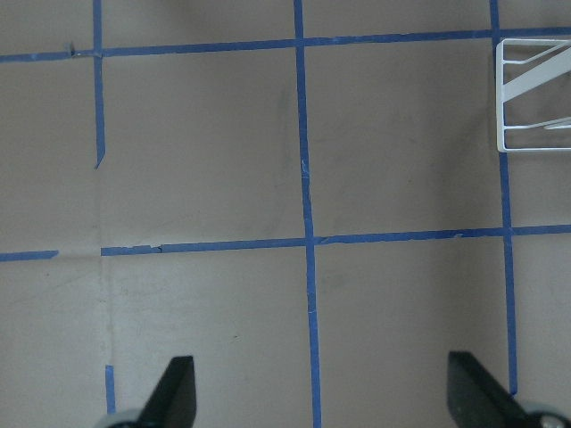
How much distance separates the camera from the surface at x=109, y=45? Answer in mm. Its depth is about 497 mm.
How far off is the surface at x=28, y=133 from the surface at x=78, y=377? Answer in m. Somewhere around 0.300 m.
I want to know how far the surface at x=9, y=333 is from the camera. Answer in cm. Depth: 49.6 cm.
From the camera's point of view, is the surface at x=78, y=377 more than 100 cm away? nope
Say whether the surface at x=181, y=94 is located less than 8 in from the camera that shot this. nope
